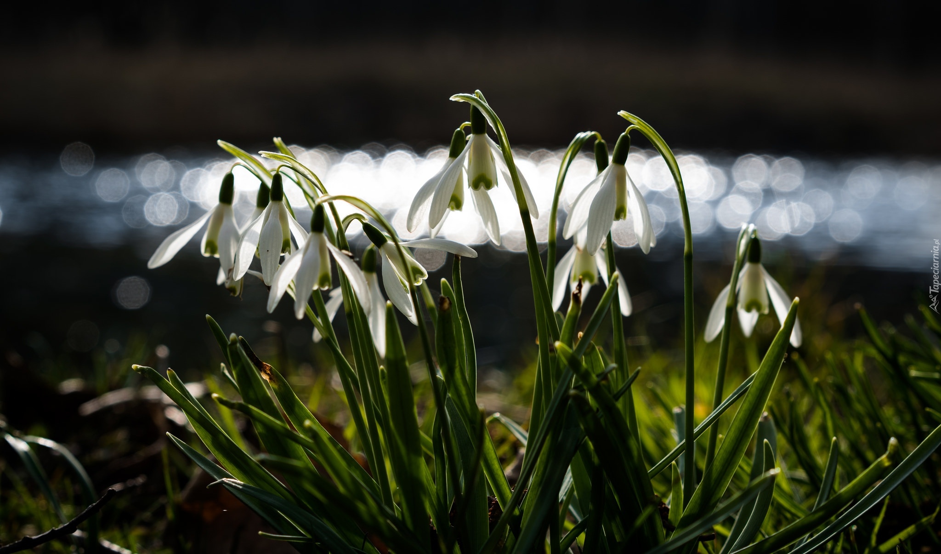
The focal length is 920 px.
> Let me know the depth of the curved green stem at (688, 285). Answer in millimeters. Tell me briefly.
The camera sees the curved green stem at (688, 285) at a depth of 199 mm.
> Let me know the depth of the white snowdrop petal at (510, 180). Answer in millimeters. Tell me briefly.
The camera sees the white snowdrop petal at (510, 180) at a depth of 202 mm.
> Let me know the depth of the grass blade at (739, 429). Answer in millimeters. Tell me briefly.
The camera sees the grass blade at (739, 429) at a depth of 209 mm.
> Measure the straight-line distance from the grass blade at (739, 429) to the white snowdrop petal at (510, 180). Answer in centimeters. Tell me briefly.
The grass blade at (739, 429) and the white snowdrop petal at (510, 180) are 7.7 cm apart.
